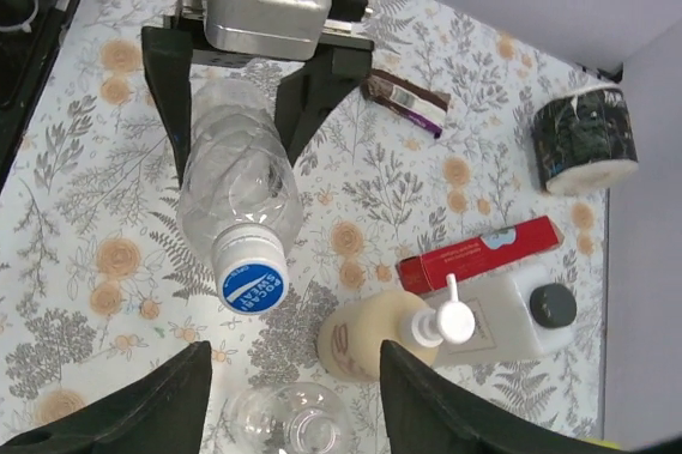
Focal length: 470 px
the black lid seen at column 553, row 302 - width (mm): 36
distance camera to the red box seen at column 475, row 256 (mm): 508
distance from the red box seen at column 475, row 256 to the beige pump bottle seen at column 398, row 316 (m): 0.18
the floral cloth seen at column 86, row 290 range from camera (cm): 43
